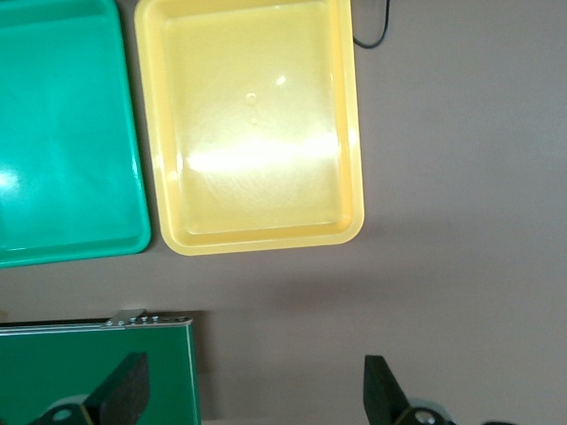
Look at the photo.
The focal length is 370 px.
1. Is the yellow tray @ (248, 80) located at the right of the gripper, in this picture? Yes or no?
No
2. fingertips to the yellow tray @ (248, 80), forward component along the gripper's axis only, in cm?
34.4 centimeters
